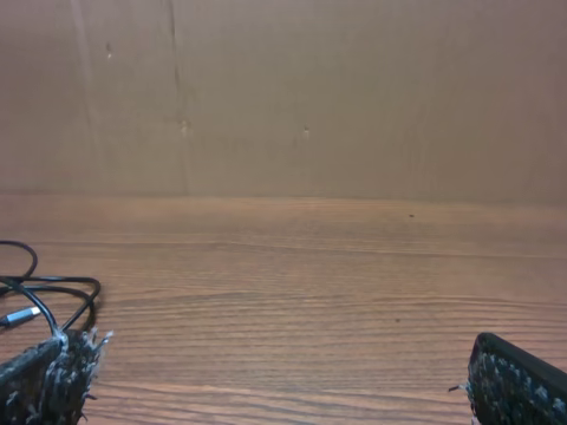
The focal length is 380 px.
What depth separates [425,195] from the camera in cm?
63.9

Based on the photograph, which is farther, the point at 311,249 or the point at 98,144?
the point at 98,144

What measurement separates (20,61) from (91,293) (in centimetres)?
39.8

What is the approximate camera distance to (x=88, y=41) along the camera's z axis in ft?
1.81

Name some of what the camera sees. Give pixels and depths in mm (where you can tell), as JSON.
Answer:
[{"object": "cables", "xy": [23, 289]}, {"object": "table", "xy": [323, 272], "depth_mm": 449}]

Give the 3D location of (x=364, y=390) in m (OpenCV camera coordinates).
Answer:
(0.064, 0.140, 0.302)

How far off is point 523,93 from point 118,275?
2.007 ft

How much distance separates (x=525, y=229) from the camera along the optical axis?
0.55 meters

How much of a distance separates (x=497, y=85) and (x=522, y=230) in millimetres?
216

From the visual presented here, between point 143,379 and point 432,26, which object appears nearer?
point 143,379

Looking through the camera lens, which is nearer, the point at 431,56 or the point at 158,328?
the point at 158,328

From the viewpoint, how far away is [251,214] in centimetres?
58.5

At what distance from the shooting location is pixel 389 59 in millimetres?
549

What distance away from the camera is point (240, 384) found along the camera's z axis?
0.31 meters

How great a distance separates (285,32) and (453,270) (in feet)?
1.28

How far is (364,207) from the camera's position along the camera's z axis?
61.1 cm

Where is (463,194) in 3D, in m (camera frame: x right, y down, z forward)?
(0.301, -0.031, 0.636)

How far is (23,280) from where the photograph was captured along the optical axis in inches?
16.69
